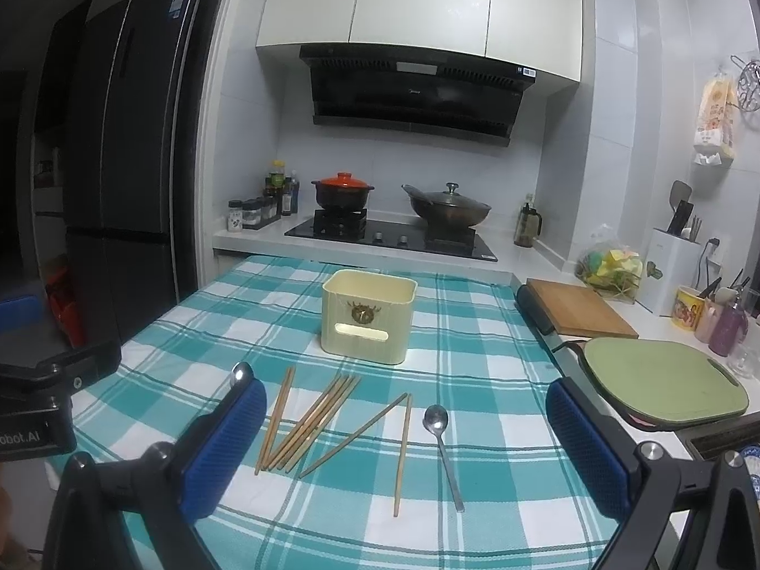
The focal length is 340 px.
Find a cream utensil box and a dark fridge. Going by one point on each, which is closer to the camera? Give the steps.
Cream utensil box: pixel (365, 308), depth ≈ 56.6 cm
Dark fridge: pixel (138, 218), depth ≈ 98.1 cm
Comparison: 56.6 < 98.1
Closer: cream utensil box
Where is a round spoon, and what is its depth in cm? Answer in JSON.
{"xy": [436, 417], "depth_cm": 45.5}
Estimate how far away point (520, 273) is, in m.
1.050
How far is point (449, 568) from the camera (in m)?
0.242
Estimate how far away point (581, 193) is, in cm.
102.9
